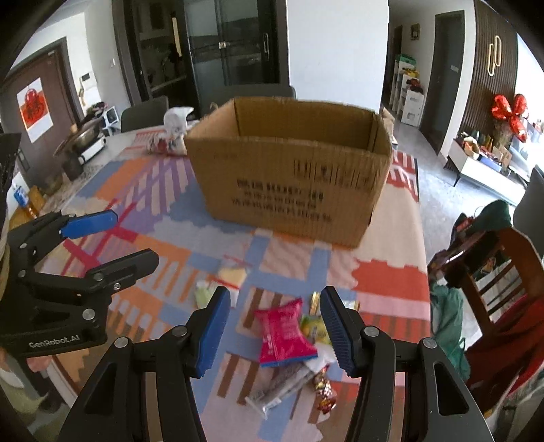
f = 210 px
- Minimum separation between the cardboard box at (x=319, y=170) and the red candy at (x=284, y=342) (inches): 3.5
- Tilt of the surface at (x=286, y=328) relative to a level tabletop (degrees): 2
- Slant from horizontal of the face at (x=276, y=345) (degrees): 22
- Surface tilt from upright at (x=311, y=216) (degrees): 3
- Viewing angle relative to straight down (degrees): 42
